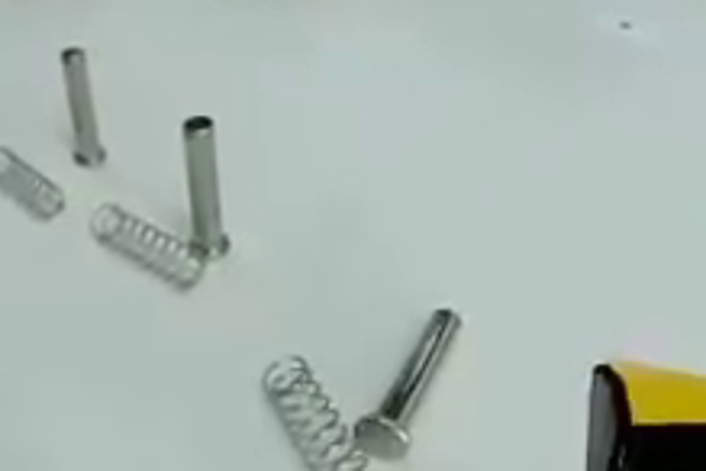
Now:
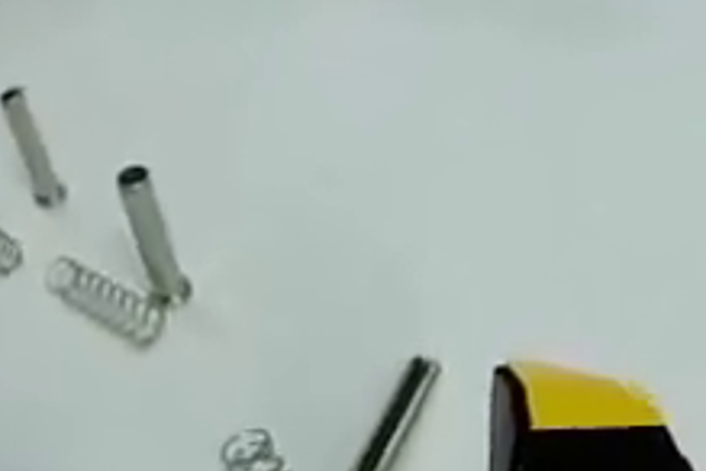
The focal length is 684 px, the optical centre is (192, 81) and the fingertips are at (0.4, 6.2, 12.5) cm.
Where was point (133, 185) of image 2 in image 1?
[198, 132]
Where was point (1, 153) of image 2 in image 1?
[50, 110]
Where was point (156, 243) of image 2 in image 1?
[207, 195]
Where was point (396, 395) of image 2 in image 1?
[423, 339]
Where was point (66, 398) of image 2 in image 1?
[108, 328]
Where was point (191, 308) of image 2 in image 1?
[229, 261]
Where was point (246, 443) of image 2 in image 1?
[286, 370]
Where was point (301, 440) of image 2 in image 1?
[335, 373]
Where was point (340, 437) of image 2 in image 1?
[373, 371]
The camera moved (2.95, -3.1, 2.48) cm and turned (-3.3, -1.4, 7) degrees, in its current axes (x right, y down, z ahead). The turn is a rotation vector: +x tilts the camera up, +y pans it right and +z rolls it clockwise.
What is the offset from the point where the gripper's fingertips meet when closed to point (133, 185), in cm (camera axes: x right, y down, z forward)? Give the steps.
Match in image 1: (198, 132)
Lens distortion: small
Corrected for the turn = (198, 132) rotated by (3.3, 1.4, -7) degrees = (218, 90)
Disparity in y = 90 - 185 = -95 px
Pixels from centre = 90 - 81 = 9 px
Depth = (focal length * move down - pixels from centre * move ahead) / disparity = (684 * (-3.1) - 9 * 2.48) / (-95) = (-2120.4 - 22.32) / (-95) = -2142.72 / (-95) = 22.6 cm
Right of the camera = (x - centre x) * depth / focal length = (133 - 192) * 22.6 / 684 = -1.9 cm
Down from the camera = (y - centre y) * depth / focal length = (185 - 81) * 22.6 / 684 = 3.4 cm
From the fingertips = (right, down, depth) - fingertips = (-1.9, 3.4, 22.6) - (0.4, 6.2, 12.5) = (-2.3, -2.8, 10.1) cm
Between the fingers? no
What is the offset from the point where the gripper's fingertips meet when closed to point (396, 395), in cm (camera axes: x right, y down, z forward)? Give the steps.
Match in image 1: (423, 339)
Lens distortion: too large to triangulate
Depth: about 18.4 cm
Right of the camera: about 6.1 cm
Down from the camera: about 9.4 cm
From the fingertips = (right, down, depth) - fingertips = (6.1, 9.4, 18.4) - (0.4, 6.2, 12.5) = (5.7, 3.2, 5.9) cm
Between the fingers? no
